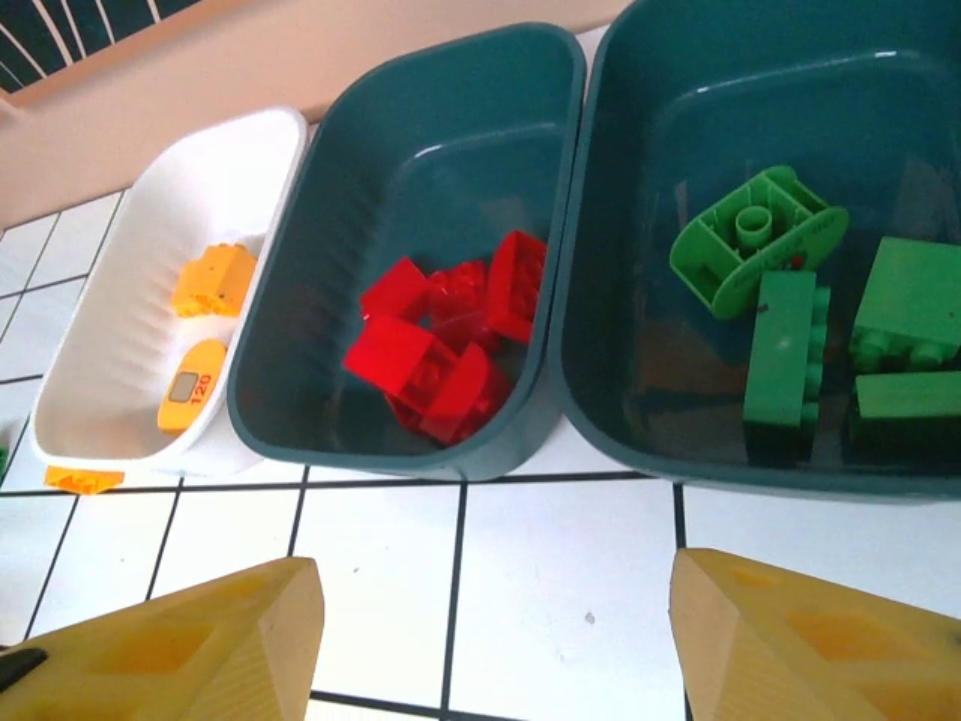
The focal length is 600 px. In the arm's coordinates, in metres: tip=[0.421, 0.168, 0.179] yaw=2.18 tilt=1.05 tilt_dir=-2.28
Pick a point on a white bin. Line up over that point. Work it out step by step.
White bin: pixel (105, 346)
Spot straight below the gripper: (669, 659)
Error right in the image ≈ -0.326 m
Error up in the image ≈ 0.197 m
Image right, in the arm's axes = (cos(yaw), sin(yaw)) = (cos(2.18), sin(2.18)) = (-0.572, 0.820)
Image up, in the arm's axes = (-sin(yaw), cos(yaw)) = (-0.820, -0.572)
Move = error right * image right + error up * image up = -0.326 * (-0.572, 0.820) + 0.197 * (-0.820, -0.572) = (0.025, -0.380) m
New position = tip + move = (0.421, 0.168) + (0.025, -0.380) = (0.446, -0.212) m
Distance to move = sqrt(0.025^2 + (-0.380)^2) = 0.381 m
Already lined up (within 0.02 m)? 0.381 >= 0.02, so no
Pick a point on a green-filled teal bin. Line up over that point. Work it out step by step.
Green-filled teal bin: pixel (841, 105)
Spot straight below the gripper: (669, 659)
Error right in the image ≈ 0.124 m
Error up in the image ≈ 0.234 m
Image right, in the arm's axes = (cos(yaw), sin(yaw)) = (cos(2.18), sin(2.18)) = (-0.572, 0.820)
Image up, in the arm's axes = (-sin(yaw), cos(yaw)) = (-0.820, -0.572)
Move = error right * image right + error up * image up = 0.124 * (-0.572, 0.820) + 0.234 * (-0.820, -0.572) = (-0.263, -0.032) m
New position = tip + move = (0.421, 0.168) + (-0.263, -0.032) = (0.158, 0.136) m
Distance to move = sqrt((-0.263)^2 + (-0.032)^2) = 0.265 m
Already lined up (within 0.02 m)? 0.265 >= 0.02, so no
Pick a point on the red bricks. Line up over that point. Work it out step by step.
Red bricks: pixel (436, 353)
Spot straight below the gripper: (669, 659)
Error right in the image ≈ -0.070 m
Error up in the image ≈ 0.121 m
Image right, in the arm's axes = (cos(yaw), sin(yaw)) = (cos(2.18), sin(2.18)) = (-0.572, 0.820)
Image up, in the arm's axes = (-sin(yaw), cos(yaw)) = (-0.820, -0.572)
Move = error right * image right + error up * image up = -0.070 * (-0.572, 0.820) + 0.121 * (-0.820, -0.572) = (-0.059, -0.127) m
New position = tip + move = (0.421, 0.168) + (-0.059, -0.127) = (0.362, 0.041) m
Distance to move = sqrt((-0.059)^2 + (-0.127)^2) = 0.140 m
Already lined up (within 0.02 m)? 0.140 >= 0.02, so no
